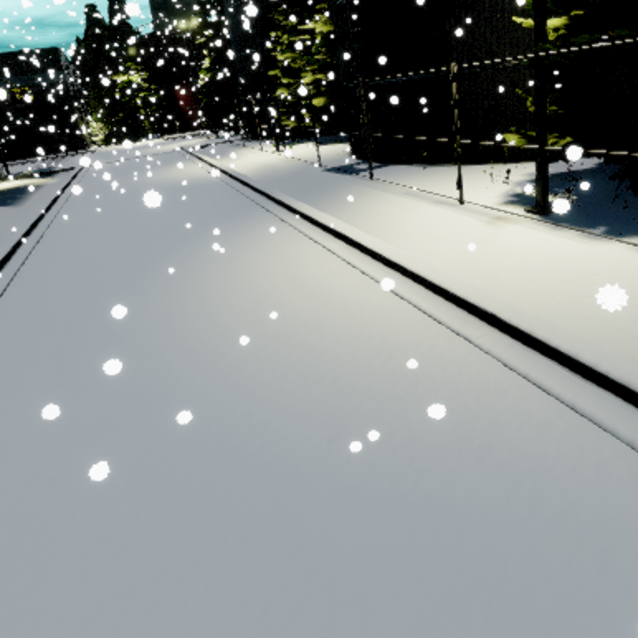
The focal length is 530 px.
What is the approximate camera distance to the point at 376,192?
15225mm

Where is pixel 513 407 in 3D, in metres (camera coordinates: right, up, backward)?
(1.89, -0.84, -5.16)

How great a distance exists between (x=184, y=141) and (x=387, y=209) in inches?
1802

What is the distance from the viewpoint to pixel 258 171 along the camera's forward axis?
24.3 m

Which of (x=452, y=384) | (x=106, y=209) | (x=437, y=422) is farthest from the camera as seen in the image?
(x=106, y=209)

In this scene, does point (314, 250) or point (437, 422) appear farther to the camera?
point (314, 250)

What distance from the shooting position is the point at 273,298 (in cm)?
887

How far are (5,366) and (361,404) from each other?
18.3 ft

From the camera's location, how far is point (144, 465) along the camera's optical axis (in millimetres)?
5296

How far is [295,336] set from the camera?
24.3ft

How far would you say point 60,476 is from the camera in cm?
536

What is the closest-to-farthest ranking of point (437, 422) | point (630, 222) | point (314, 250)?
point (437, 422)
point (630, 222)
point (314, 250)

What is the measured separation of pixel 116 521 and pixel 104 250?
34.8 ft

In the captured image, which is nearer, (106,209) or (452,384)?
(452,384)

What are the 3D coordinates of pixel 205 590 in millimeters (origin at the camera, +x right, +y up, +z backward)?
(-776, -1864, -3878)

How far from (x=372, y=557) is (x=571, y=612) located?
1289mm

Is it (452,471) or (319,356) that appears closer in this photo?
(452,471)

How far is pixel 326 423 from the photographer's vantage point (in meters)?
5.42

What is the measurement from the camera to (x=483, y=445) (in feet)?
15.5

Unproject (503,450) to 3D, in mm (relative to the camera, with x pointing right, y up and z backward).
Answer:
(1605, -1120, -4635)

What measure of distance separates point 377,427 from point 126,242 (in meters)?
11.3

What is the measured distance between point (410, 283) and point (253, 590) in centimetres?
543

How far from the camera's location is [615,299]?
10.7ft
